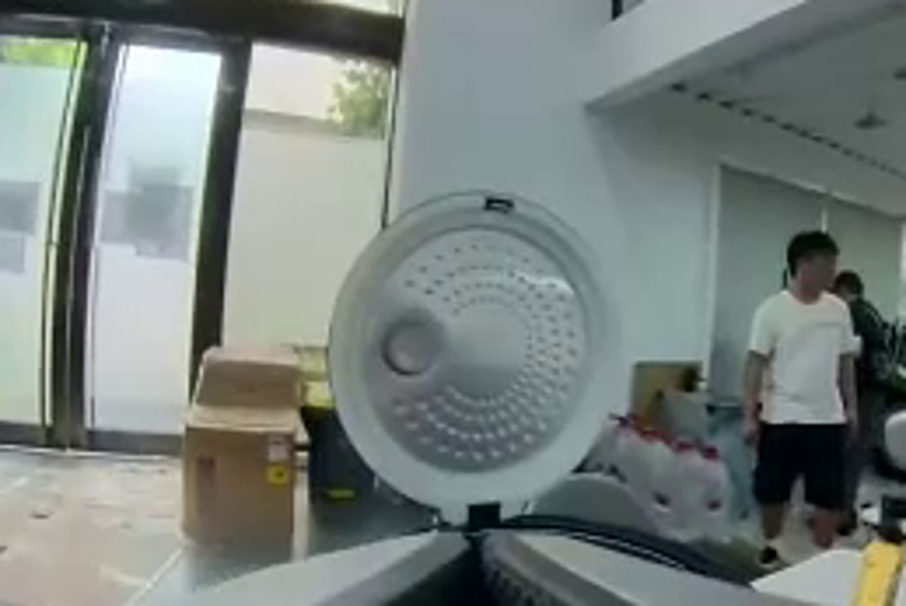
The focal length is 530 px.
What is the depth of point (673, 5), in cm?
300.9
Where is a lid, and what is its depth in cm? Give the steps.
Pixel: (470, 352)
Edges: (350, 433), (601, 266)
Span in the image = sqrt((601 - 350)^2 + (433 - 266)^2) = 301 px
True span: about 27.3 cm
Distance from the camera = focal length * true span / span in the image = 530 * 27.3 / 301 = 48.1 cm
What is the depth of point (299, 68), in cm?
357.5
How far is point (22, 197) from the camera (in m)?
2.891
